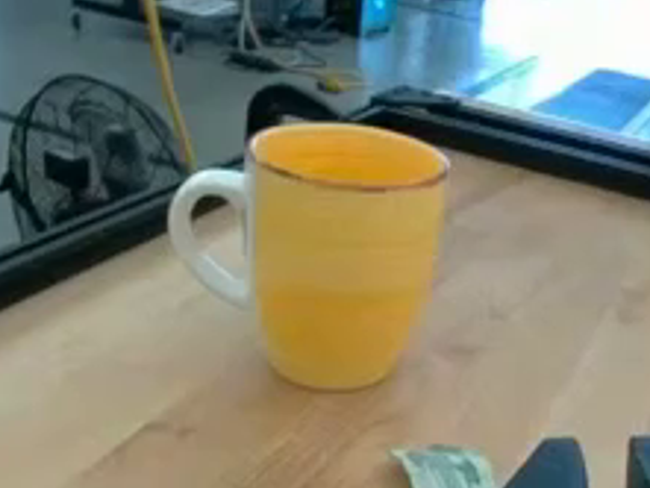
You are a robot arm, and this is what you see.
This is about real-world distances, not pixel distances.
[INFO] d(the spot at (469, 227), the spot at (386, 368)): 22.1 cm
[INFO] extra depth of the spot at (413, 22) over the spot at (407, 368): 439.3 cm
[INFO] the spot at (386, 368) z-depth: 44.0 cm
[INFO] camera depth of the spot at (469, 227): 63.8 cm
